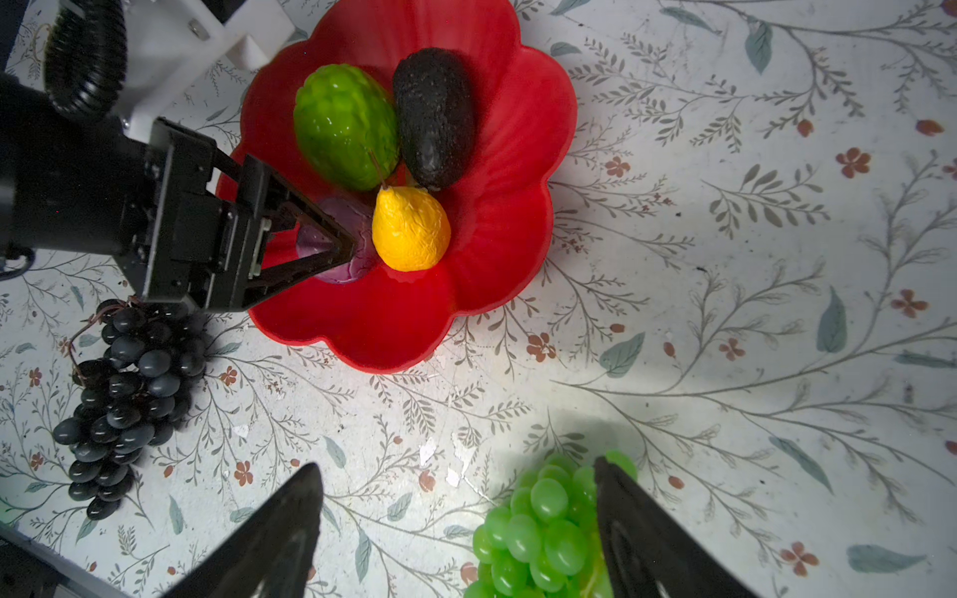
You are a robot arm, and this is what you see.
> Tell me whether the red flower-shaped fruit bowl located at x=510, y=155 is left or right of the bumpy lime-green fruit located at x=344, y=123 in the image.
right
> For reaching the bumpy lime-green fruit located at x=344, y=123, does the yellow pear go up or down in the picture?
up
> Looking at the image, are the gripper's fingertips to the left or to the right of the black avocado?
right
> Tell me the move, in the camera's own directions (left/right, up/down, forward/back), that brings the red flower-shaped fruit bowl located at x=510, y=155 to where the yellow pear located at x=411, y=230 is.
left: 2.5 inches, down: 2.2 inches and back: 1.2 inches
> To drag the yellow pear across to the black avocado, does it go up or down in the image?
up
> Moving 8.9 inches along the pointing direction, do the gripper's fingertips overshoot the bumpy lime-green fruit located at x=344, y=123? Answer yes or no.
yes
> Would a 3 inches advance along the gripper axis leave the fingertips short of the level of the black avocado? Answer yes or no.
yes
